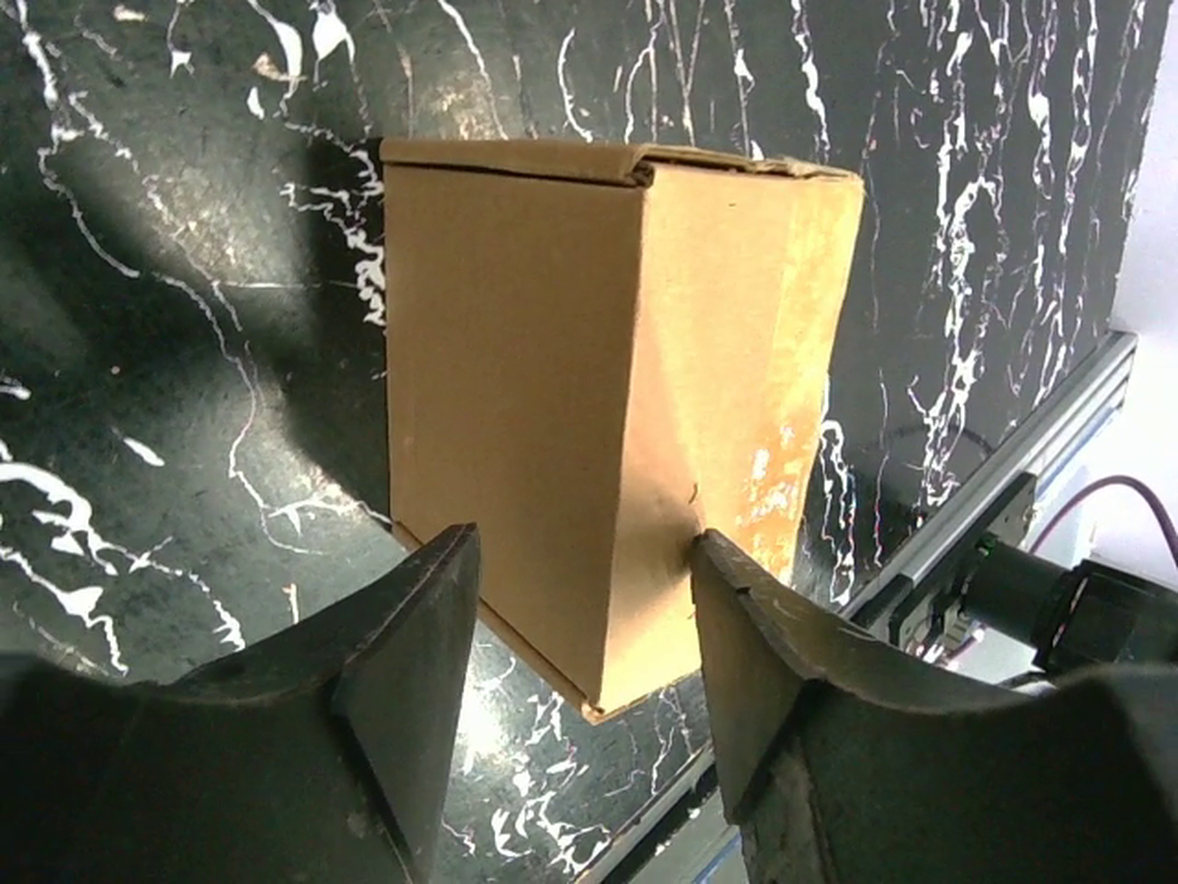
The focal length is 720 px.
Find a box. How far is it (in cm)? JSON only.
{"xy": [615, 312], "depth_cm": 12.1}
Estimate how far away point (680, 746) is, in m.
0.375
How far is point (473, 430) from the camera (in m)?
0.166
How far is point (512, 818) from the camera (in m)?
0.305
